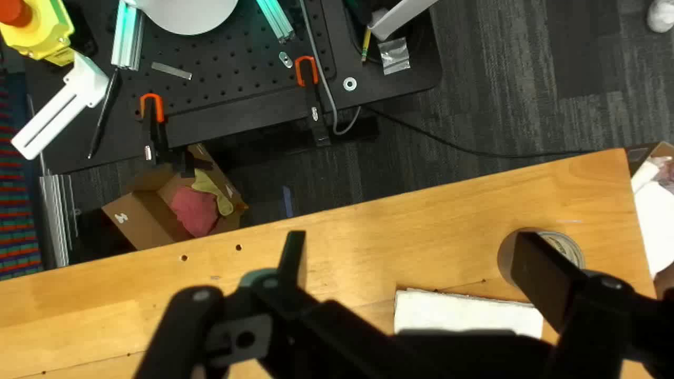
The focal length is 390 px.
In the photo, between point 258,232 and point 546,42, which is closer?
point 258,232

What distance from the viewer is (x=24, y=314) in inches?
22.11

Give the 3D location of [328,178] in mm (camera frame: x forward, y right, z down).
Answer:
(1302, -33, -44)

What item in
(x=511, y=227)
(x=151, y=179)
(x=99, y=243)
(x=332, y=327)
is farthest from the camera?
(x=99, y=243)

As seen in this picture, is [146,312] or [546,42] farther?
[546,42]

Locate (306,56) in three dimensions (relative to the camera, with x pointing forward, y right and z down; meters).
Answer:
(0.535, -0.044, -0.187)

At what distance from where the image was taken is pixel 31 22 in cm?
50.4

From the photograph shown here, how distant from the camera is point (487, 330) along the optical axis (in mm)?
532

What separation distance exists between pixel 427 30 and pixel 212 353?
0.532 m

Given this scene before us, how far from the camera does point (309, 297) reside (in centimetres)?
10.7

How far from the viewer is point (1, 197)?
35.49 inches

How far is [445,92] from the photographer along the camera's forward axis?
1.285m

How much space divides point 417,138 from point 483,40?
389 millimetres

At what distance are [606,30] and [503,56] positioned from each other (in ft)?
1.135

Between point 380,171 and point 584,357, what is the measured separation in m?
1.226

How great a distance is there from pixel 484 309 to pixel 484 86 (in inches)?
37.46

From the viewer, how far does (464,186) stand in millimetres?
540

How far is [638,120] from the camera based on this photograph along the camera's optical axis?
4.170ft

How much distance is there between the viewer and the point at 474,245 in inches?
21.39

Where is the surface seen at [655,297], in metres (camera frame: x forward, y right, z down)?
(0.534, 0.438, 0.147)

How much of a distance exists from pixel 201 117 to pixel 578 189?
21.19 inches

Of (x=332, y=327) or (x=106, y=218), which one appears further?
(x=106, y=218)

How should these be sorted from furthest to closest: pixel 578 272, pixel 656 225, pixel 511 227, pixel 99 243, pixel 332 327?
pixel 99 243, pixel 656 225, pixel 511 227, pixel 578 272, pixel 332 327
